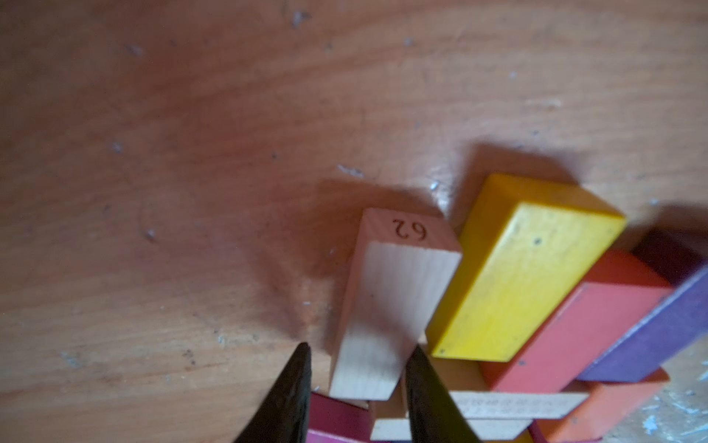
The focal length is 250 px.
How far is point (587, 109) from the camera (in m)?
0.058
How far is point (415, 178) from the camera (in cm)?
6.6
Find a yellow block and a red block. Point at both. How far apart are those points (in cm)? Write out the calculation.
Yellow block: pixel (524, 275), depth ~ 6.7 cm
Red block: pixel (582, 330), depth ~ 8.0 cm
Difference across the image ~ 3.4 cm
Depth difference = 8.0 - 6.7 = 1.3 cm
Distance = sqrt(difference across the image**2 + depth difference**2) = sqrt(3.4**2 + 1.3**2) = 3.6 cm
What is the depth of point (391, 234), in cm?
6.3
